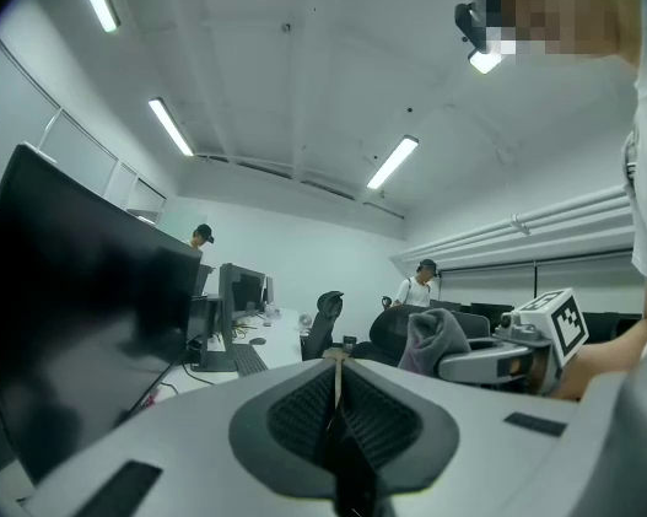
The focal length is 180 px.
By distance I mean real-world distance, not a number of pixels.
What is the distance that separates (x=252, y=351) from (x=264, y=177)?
378.7cm

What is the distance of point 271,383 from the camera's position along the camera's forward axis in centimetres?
7.2

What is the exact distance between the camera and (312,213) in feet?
12.701

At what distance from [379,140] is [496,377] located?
124.39 inches

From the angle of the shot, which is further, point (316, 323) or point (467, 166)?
point (467, 166)

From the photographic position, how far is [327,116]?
2.301 meters

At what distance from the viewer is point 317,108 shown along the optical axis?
7.246 ft

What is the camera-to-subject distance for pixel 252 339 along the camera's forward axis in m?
1.085

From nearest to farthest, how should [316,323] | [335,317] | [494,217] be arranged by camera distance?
[335,317]
[316,323]
[494,217]

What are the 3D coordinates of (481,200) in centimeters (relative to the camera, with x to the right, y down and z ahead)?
(246.9, -96.0, 229.1)

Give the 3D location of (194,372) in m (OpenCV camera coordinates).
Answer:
(-0.507, 0.430, 0.566)

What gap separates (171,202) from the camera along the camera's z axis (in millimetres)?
3254

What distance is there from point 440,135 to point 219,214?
13.209 feet

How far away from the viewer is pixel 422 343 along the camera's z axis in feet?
0.560

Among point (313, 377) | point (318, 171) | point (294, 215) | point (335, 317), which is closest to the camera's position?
point (313, 377)

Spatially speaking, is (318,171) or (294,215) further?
(294,215)

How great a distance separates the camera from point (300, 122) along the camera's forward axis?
2.386 metres

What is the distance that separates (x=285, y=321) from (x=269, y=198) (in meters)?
2.764

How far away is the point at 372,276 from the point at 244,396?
12.981ft

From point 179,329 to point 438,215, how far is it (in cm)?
404.1

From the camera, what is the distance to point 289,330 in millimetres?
1513

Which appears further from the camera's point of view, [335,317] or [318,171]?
[318,171]

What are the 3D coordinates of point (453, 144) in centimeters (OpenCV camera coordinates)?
(184.4, -170.2, 210.3)
